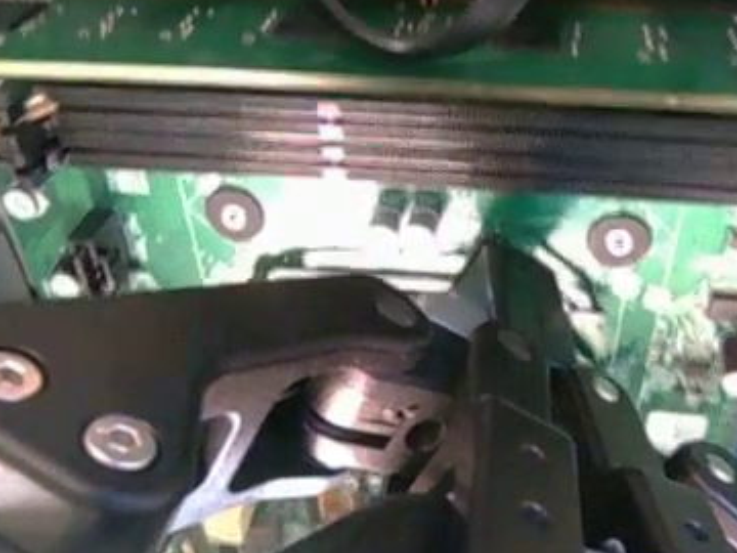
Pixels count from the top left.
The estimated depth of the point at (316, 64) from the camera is 4.2 inches.
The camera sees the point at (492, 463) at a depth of 3.4 inches.
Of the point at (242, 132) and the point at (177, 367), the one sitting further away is the point at (242, 132).
